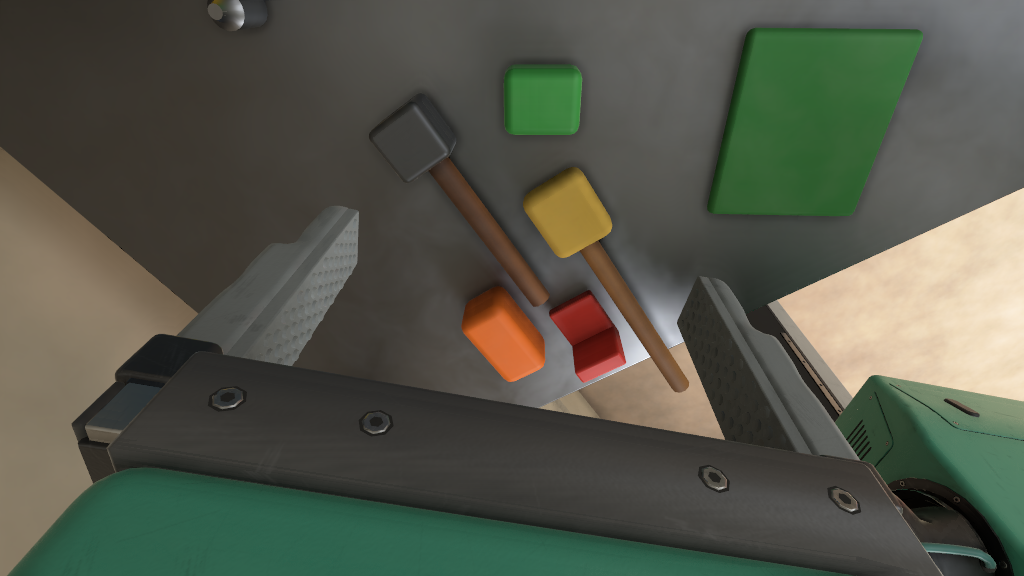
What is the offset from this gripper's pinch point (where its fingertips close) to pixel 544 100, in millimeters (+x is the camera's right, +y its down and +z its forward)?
(20, -137, 213)

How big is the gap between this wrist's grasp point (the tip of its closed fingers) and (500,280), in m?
0.34

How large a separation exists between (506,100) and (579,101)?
5.6 cm

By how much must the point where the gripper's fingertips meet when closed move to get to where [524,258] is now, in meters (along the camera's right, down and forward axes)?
(0.008, -0.023, 0.324)

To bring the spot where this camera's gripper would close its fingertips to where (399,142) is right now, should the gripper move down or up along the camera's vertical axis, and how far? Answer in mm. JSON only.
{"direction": "up", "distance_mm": 108}

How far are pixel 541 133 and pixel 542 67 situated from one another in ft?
0.16

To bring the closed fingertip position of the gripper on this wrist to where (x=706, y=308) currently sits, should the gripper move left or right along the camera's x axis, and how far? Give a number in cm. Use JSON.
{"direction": "right", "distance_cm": 5.5}

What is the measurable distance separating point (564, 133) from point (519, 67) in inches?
2.36

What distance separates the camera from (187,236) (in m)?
0.49

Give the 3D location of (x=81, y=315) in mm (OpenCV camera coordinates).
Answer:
(-482, 31, 554)

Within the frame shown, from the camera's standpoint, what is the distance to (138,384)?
8.1 centimetres

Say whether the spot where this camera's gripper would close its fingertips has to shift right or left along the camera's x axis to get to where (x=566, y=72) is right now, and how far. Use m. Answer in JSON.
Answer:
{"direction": "right", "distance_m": 0.036}

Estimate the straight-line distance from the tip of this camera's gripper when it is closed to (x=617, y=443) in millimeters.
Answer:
94

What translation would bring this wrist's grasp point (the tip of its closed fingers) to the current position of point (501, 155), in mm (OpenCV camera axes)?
(-14, -110, 271)

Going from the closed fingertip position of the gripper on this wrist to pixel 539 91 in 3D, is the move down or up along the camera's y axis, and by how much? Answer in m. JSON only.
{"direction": "up", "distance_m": 0.143}

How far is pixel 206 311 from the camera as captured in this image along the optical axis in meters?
0.10

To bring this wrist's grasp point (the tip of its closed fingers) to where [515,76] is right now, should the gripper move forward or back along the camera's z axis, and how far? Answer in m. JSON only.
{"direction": "forward", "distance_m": 0.206}

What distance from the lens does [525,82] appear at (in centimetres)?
37.2

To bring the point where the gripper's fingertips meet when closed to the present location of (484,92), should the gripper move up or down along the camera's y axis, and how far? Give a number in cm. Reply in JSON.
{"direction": "up", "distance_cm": 15.5}

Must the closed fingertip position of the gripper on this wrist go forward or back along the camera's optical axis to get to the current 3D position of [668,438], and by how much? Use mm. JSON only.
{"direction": "back", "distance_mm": 86}
